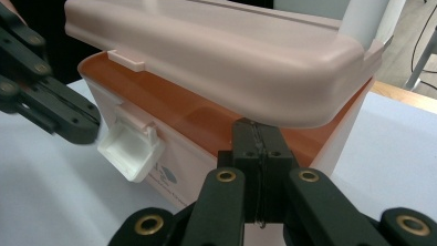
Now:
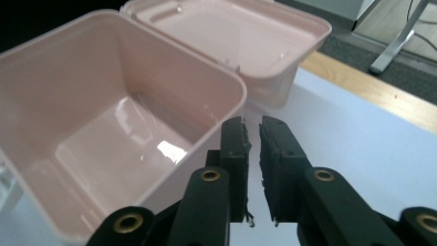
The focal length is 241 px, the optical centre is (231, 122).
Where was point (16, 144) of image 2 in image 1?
hidden
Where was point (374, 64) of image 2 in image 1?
hidden
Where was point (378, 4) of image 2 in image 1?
[381, 57]
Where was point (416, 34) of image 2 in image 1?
[423, 82]
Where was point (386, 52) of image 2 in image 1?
hidden
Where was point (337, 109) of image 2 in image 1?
[409, 120]
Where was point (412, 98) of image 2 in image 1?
out of view
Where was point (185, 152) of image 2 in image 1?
hidden
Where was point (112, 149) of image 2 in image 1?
hidden
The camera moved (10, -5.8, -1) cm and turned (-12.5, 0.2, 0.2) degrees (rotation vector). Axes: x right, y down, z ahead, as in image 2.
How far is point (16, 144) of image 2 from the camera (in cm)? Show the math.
Match in image 1: hidden, so can't triangulate
Estimated depth ≈ 26.8 cm
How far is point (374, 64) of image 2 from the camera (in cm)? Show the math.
Match in image 1: hidden, so can't triangulate
Estimated depth ≈ 132.4 cm
